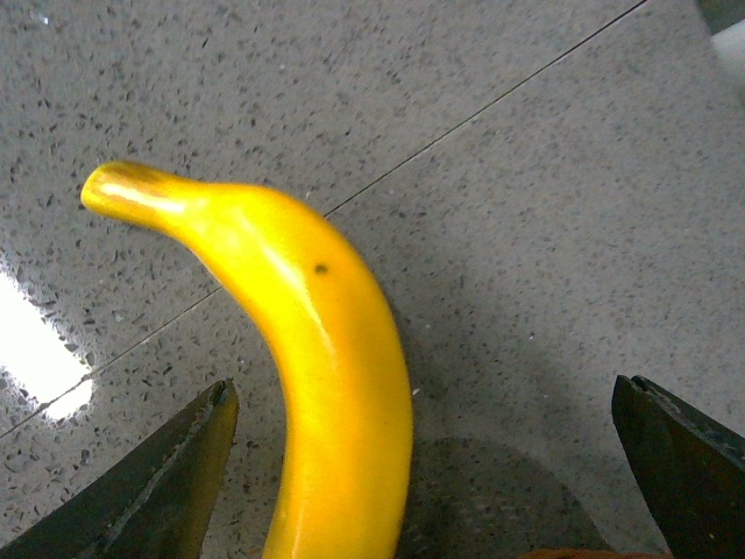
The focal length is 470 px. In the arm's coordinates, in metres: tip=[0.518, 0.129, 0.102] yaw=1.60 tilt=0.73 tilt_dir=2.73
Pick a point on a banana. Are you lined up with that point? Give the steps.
Banana: at (298, 278)
Spot straight below the gripper: (379, 382)
Offset right in the picture: about -0.021 m
Offset up in the picture: about 0.025 m
Picture right, in the arm's axes = (cos(yaw), sin(yaw)) = (cos(1.60), sin(1.60)) = (-0.029, 1.000)
Picture up, in the arm's axes = (-sin(yaw), cos(yaw)) = (-1.000, -0.029)
Move = offset right * picture right + offset up * picture up = -0.021 * (-0.029, 1.000) + 0.025 * (-1.000, -0.029) = (-0.024, -0.022) m
Target = tip + move = (0.518, 0.129) + (-0.024, -0.022) = (0.494, 0.107) m
Length of the move = sqrt((-0.024)^2 + (-0.022)^2) = 0.033 m
Lined up (within 0.02 m)? 0.033 >= 0.02, so no
